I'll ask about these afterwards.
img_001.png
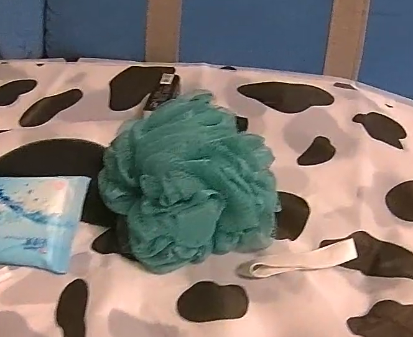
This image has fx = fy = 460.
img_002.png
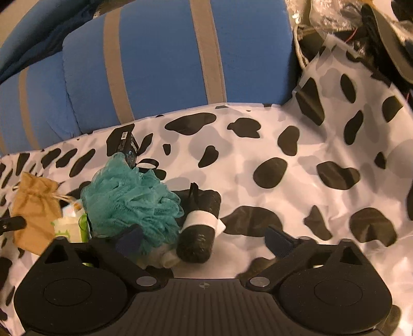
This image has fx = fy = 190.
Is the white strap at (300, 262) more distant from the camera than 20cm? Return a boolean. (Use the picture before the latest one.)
True
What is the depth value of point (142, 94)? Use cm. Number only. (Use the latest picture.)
39.5
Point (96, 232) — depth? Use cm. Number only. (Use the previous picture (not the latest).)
37.3
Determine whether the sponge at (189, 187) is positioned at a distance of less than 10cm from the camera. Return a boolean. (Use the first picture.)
False
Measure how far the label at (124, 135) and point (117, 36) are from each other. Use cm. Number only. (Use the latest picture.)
24.5
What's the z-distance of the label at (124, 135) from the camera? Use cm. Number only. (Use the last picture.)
35.7
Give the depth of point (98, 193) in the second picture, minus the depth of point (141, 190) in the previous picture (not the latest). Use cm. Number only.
-14.6
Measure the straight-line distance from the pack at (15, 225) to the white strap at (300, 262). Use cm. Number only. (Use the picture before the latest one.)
22.0
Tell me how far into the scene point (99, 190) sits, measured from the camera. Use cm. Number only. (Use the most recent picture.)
19.1
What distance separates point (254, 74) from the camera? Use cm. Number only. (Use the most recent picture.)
35.2
